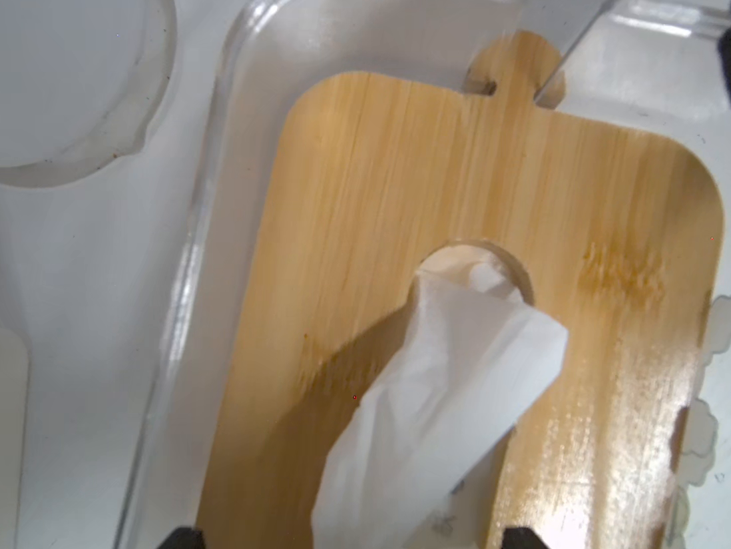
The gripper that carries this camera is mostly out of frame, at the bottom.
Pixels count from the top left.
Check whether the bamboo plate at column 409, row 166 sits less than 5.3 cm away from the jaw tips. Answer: No
